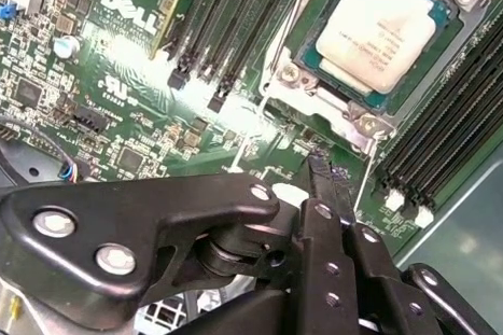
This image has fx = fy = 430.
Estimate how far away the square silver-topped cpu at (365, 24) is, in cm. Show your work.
Physical span ≈ 4.3 cm
Opposite edges: (337, 4), (415, 60)
Apparent span = sqrt((415 - 337)^2 + (60 - 4)^2) = 96 px
Depth = focal length * physical span / apparent span = 430 * 4.3 / 96 = 19.3 cm
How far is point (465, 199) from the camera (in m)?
0.233
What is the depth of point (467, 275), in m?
0.206
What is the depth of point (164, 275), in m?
0.096
